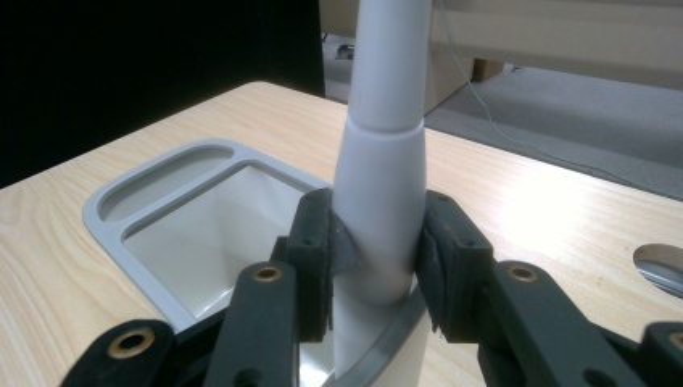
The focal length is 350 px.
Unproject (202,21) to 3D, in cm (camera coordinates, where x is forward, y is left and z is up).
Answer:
(79.2, 31.6, 39.0)

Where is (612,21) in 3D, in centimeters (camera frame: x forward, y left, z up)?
(108.6, -84.9, 53.5)

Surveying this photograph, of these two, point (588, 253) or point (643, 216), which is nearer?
point (588, 253)

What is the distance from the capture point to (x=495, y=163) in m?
0.345

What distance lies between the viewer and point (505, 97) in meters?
1.756

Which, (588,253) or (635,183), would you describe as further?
(635,183)

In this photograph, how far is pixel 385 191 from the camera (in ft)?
0.266

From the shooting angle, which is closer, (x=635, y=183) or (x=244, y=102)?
(x=244, y=102)

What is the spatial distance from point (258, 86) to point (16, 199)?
0.328 metres

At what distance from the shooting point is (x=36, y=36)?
574 mm

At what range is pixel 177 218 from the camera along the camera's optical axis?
0.161 metres

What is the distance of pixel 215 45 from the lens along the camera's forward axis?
82.9 cm

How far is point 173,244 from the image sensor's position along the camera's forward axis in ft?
0.552

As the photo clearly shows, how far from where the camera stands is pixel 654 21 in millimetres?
1033

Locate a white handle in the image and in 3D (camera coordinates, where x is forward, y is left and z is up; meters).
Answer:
(385, 162), at (0.079, -0.010, 0.007)

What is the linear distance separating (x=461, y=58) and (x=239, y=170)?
177.5 cm

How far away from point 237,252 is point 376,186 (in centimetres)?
17.0

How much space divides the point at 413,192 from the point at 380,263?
1.9cm
